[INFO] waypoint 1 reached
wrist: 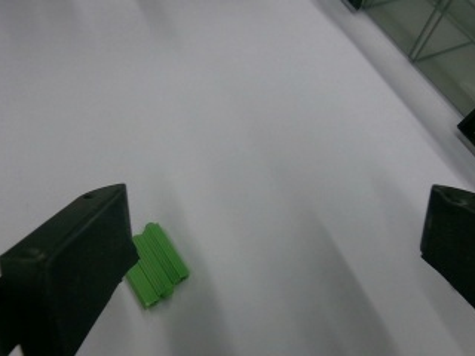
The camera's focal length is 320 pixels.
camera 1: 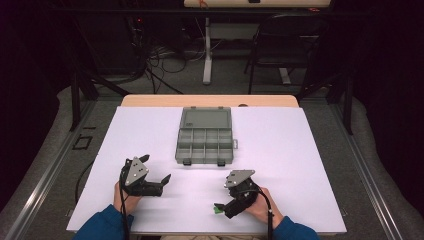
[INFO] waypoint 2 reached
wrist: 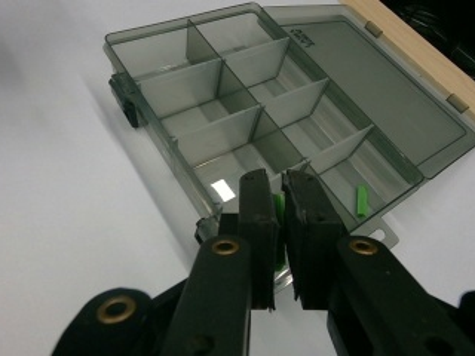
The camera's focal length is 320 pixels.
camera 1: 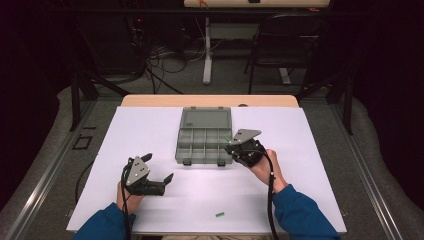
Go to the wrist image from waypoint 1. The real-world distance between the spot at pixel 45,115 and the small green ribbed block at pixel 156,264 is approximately 9.5 cm.
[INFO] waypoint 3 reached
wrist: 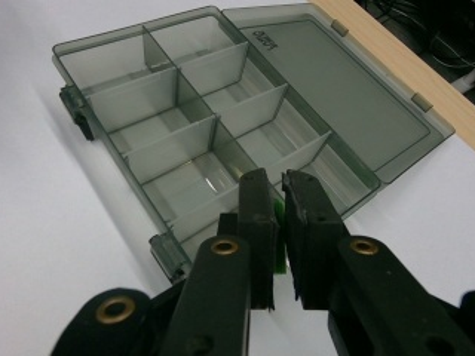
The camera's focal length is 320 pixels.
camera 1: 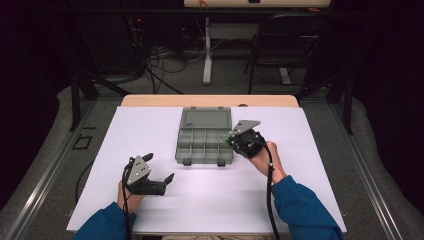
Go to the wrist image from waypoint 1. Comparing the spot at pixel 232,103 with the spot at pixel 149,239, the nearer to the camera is the spot at pixel 149,239.
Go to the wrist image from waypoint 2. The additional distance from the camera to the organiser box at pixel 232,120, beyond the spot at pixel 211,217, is 3.3 cm.
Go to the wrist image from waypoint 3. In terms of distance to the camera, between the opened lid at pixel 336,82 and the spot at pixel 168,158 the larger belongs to the opened lid at pixel 336,82.
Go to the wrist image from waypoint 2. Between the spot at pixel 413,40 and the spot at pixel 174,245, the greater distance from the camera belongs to the spot at pixel 413,40.
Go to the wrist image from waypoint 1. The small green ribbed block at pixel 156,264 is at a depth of 11.9 cm.
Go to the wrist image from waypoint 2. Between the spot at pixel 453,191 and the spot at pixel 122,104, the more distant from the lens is the spot at pixel 453,191.
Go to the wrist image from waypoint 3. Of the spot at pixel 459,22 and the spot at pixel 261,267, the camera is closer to the spot at pixel 261,267.
